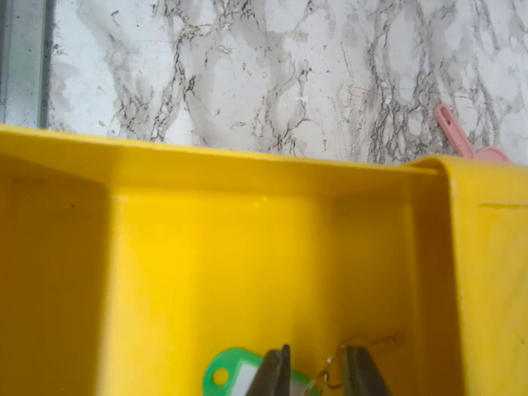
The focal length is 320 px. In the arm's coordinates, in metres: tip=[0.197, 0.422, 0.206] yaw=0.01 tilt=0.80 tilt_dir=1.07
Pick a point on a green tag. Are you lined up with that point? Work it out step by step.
Green tag: pixel (234, 365)
Going straight down, the gripper lands at: (204, 299)
Error right in the image: about -0.009 m (measured parallel to the ground, though from here the point appears right of the landing spot)
Error up in the image: about -0.010 m
Image right, in the arm's axes = (cos(yaw), sin(yaw)) = (cos(0.01), sin(0.01)) = (1.000, 0.010)
Image up, in the arm's axes = (-sin(yaw), cos(yaw)) = (-0.010, 1.000)
Move = error right * image right + error up * image up = -0.009 * (1.000, 0.010) + (-0.010) * (-0.010, 1.000) = (-0.009, -0.010) m
Goal = tip + move = (0.197, 0.422) + (-0.009, -0.010) = (0.188, 0.412) m
Distance to move = sqrt((-0.009)^2 + (-0.010)^2) = 0.013 m
Lined up (within 0.02 m)? 0.013 < 0.02, so yes
